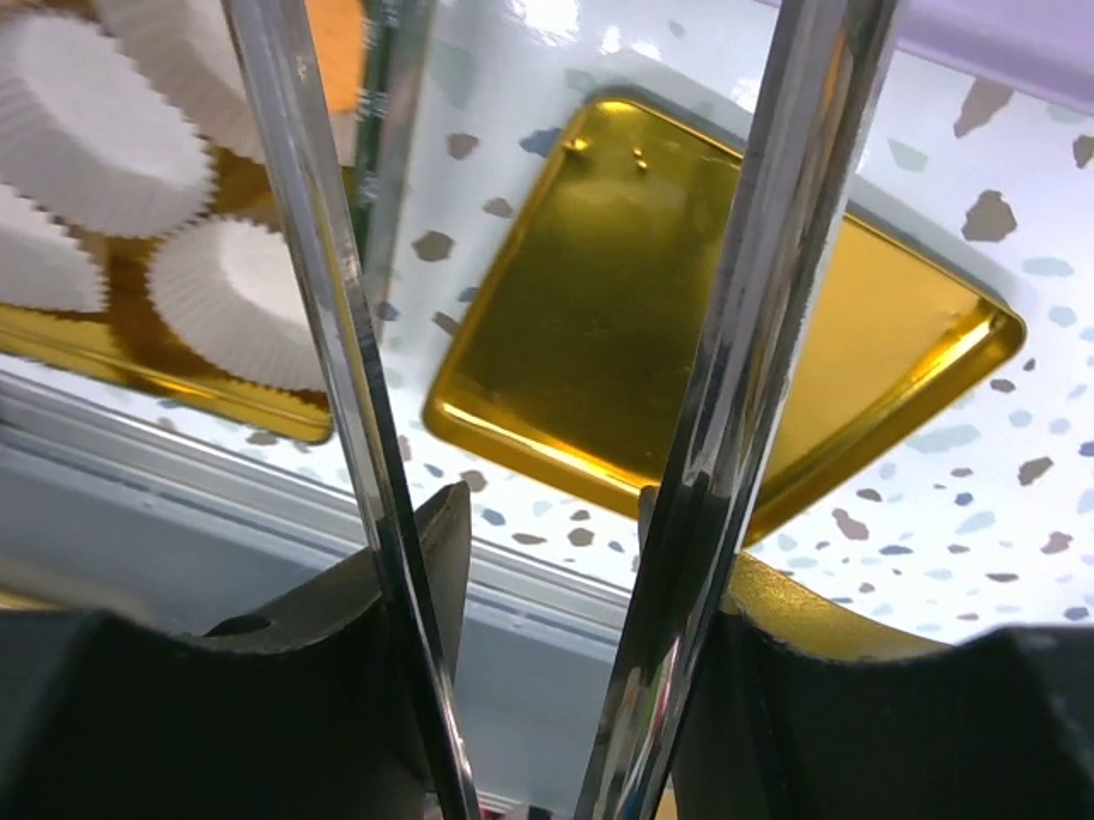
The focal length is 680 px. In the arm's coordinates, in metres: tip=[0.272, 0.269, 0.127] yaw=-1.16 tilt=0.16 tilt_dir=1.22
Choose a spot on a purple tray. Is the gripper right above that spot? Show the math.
Purple tray: at (1031, 46)
Spot straight below the gripper: (597, 238)
Offset right in the image ≈ 0.112 m
Offset up in the image ≈ 0.066 m
Image right, in the arm's axes = (cos(yaw), sin(yaw)) = (cos(-1.16), sin(-1.16)) = (0.399, -0.917)
Image up, in the arm's axes = (-sin(yaw), cos(yaw)) = (0.917, 0.399)
Move = offset right · image right + offset up · image up = 0.112 · (0.399, -0.917) + 0.066 · (0.917, 0.399) = (0.105, -0.076) m
Goal = tip + move = (0.272, 0.269) + (0.105, -0.076) = (0.377, 0.193) m
Distance to move = √(0.105² + (-0.076)²) = 0.130 m
Lined up (within 0.02 m)? 0.130 ≥ 0.02, so no
